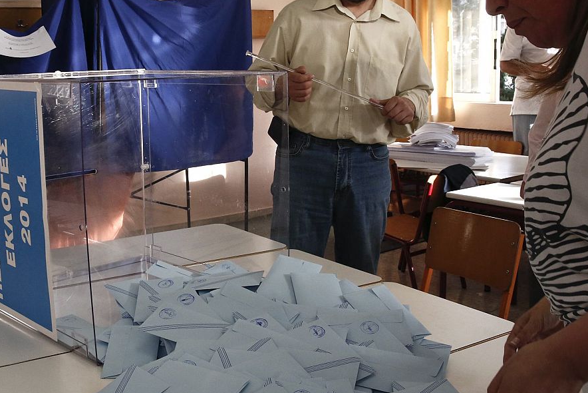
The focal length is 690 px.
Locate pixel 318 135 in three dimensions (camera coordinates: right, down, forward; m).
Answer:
(0.08, -0.21, 2.36)

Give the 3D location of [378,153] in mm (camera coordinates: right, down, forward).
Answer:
(289, -149, 2443)

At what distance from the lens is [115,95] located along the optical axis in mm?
1353

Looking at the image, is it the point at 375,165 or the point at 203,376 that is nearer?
the point at 203,376

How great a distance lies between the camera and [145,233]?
5.23 feet

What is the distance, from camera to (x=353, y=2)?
8.19 ft

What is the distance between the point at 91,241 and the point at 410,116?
141cm

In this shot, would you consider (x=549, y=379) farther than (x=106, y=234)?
No

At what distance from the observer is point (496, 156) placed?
14.1 ft

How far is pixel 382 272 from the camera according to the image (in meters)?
4.28

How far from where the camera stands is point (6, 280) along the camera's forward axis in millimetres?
1423

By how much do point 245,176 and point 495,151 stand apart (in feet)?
11.8

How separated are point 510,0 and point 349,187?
1526 millimetres

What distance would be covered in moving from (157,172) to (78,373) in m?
0.54

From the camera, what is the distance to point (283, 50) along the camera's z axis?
8.32 feet

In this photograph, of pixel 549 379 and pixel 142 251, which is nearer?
pixel 549 379

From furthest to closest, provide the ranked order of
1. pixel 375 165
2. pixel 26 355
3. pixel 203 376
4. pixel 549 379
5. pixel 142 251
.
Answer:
pixel 375 165, pixel 142 251, pixel 26 355, pixel 203 376, pixel 549 379

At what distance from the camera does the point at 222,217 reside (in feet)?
6.69

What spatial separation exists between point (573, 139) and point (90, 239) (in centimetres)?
90

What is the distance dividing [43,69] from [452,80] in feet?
11.3

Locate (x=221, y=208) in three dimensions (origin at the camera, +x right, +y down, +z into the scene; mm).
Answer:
(-210, 33, 1967)

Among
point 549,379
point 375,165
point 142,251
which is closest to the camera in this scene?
point 549,379

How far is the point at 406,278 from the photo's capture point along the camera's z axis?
164 inches
